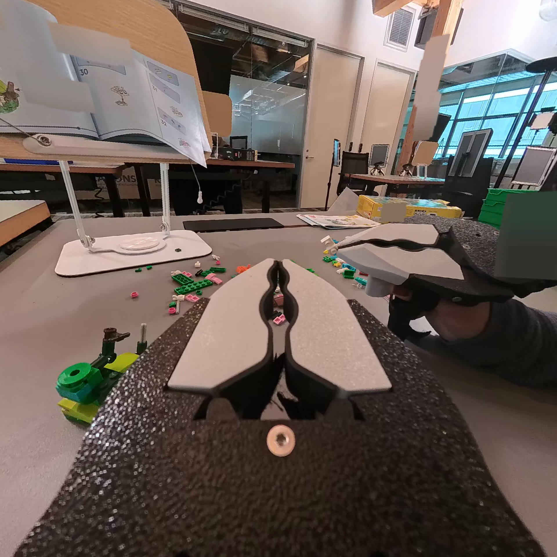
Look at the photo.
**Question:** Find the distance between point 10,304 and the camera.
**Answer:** Point 10,304 appears at a camera distance of 26.3cm.

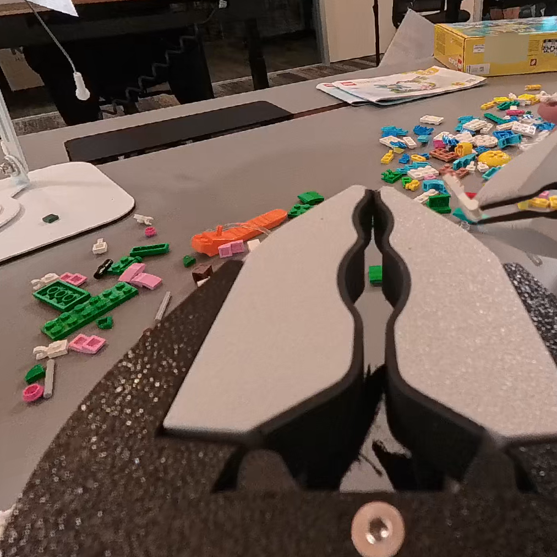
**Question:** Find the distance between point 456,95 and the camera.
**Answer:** Point 456,95 appears at a camera distance of 55.3cm.

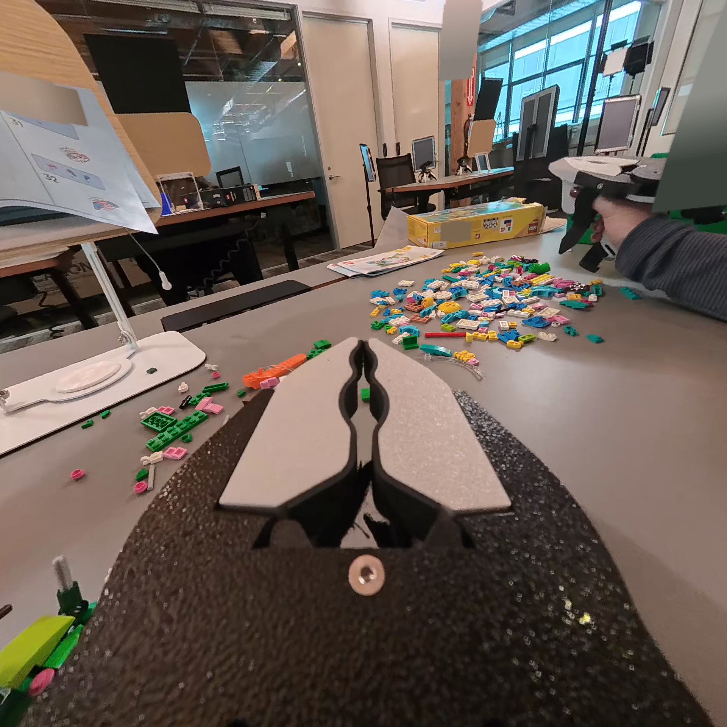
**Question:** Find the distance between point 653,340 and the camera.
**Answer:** Point 653,340 appears at a camera distance of 28.9cm.

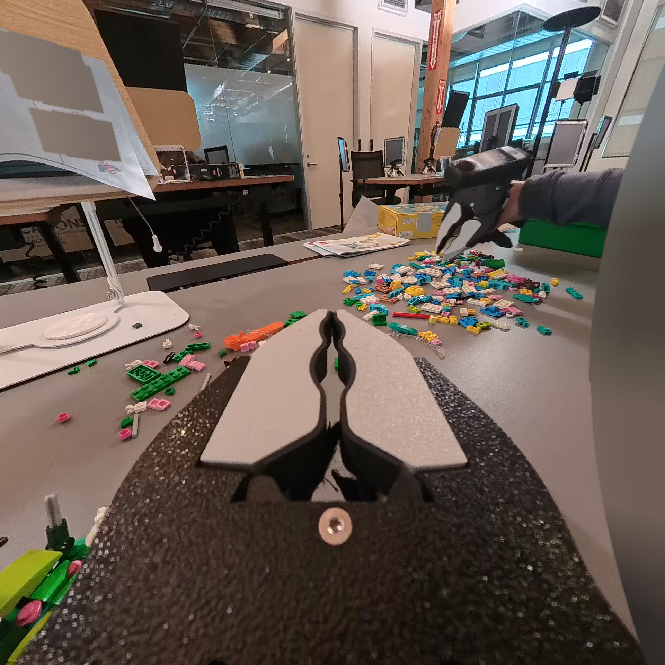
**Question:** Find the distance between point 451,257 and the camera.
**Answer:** Point 451,257 appears at a camera distance of 52.8cm.

